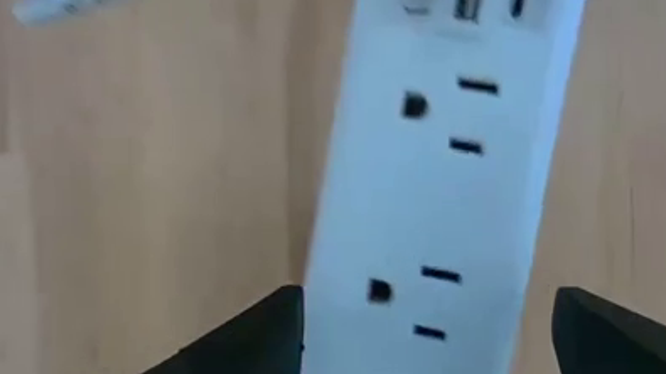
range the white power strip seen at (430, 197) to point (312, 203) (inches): 2.4
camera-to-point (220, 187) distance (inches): 6.7
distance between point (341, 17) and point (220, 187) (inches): 2.5
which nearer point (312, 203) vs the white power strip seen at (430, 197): white power strip seen at (430, 197)
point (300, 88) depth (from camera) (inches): 6.5
